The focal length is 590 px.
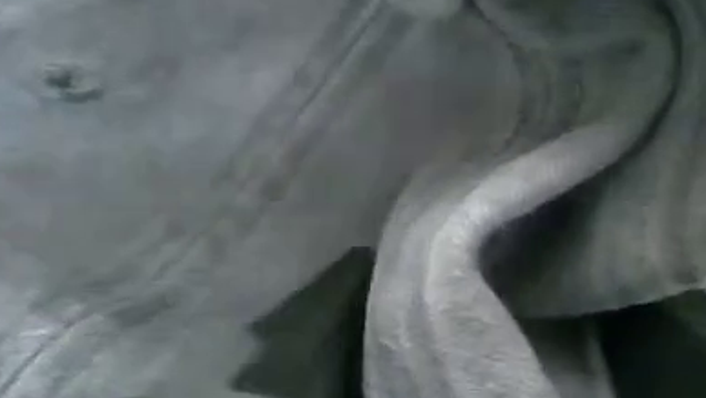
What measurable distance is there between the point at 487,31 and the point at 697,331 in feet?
0.178

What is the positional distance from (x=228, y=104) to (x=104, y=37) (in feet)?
0.088

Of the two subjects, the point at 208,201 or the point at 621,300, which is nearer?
the point at 621,300

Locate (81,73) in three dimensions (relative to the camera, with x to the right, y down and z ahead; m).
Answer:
(-0.052, -0.025, 0.123)

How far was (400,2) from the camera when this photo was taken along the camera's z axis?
9.0 centimetres

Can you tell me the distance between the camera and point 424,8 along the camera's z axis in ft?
0.291

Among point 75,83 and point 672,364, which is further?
point 75,83

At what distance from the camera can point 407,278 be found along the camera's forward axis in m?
0.078

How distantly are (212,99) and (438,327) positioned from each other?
0.069m

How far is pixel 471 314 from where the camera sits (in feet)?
0.241

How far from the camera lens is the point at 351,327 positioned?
0.083 meters

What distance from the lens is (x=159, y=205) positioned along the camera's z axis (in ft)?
0.417

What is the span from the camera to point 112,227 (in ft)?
0.430

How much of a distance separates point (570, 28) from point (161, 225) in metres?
0.089

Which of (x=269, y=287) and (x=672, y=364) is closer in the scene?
(x=672, y=364)

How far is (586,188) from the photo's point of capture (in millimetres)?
84

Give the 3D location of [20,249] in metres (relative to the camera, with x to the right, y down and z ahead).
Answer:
(-0.069, 0.010, 0.136)

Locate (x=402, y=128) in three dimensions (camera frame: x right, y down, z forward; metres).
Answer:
(0.009, -0.013, 0.106)

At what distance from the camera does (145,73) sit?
0.122 metres
